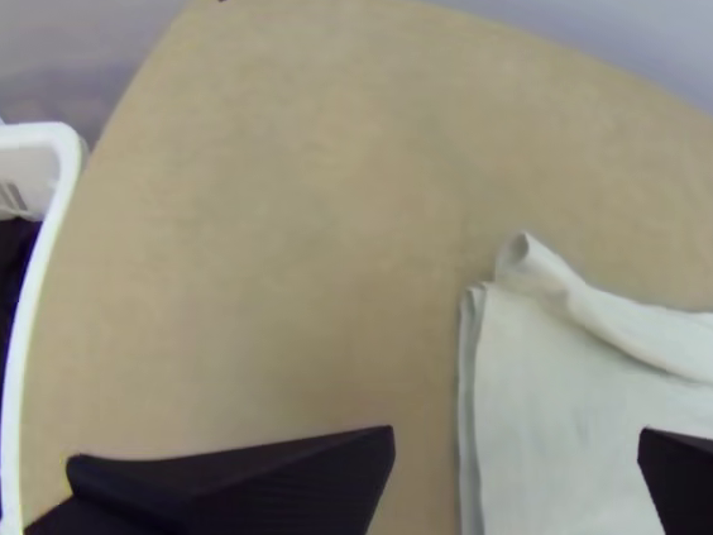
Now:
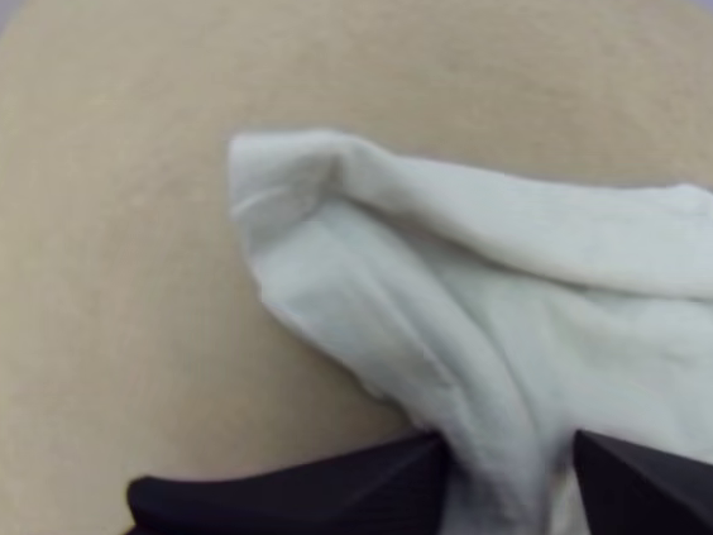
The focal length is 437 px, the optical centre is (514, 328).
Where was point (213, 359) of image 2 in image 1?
[439, 380]
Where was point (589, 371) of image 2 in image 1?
[658, 417]
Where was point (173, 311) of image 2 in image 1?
[411, 342]
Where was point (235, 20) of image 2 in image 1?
[438, 120]
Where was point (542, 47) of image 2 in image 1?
[645, 188]
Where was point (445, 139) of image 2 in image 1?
[587, 257]
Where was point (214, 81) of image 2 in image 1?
[430, 173]
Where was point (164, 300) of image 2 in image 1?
[403, 333]
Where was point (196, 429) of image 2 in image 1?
[421, 424]
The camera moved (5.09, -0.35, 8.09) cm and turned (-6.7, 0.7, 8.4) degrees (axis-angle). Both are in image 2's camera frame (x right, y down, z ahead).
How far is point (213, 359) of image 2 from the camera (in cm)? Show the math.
In image 1: (439, 380)
Lens distortion: too large to triangulate
Estimated depth ≈ 9.8 cm
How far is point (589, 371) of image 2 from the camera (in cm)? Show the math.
In image 1: (658, 417)
Lens distortion: too large to triangulate
Estimated depth ≈ 13.1 cm
